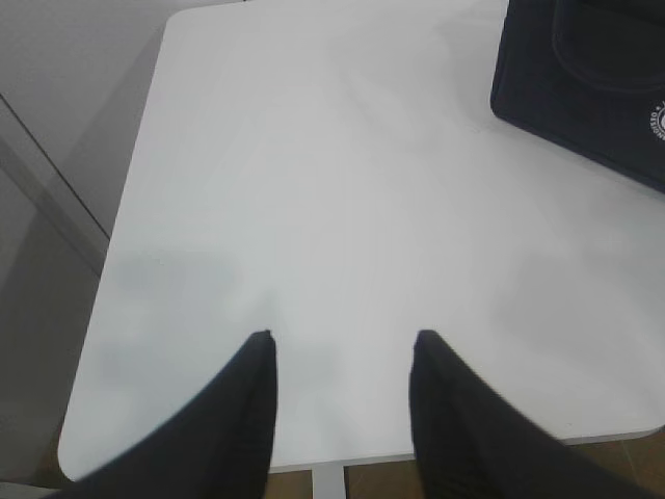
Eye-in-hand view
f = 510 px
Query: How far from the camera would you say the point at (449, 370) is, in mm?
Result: In this image, the depth of the point at (449, 370) is roughly 96 millimetres.
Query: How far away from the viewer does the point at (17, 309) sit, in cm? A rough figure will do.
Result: Seen from the camera, the point at (17, 309) lies at a depth of 71 centimetres.
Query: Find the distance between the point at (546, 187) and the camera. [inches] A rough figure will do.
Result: From where the picture was taken, the point at (546, 187) is about 17 inches away.
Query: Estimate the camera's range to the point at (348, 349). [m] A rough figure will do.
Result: The point at (348, 349) appears at a camera distance of 0.35 metres.
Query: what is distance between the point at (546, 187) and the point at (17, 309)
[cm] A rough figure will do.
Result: The real-world distance between the point at (546, 187) and the point at (17, 309) is approximately 69 centimetres.
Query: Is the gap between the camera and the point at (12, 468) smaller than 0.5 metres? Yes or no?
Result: No.
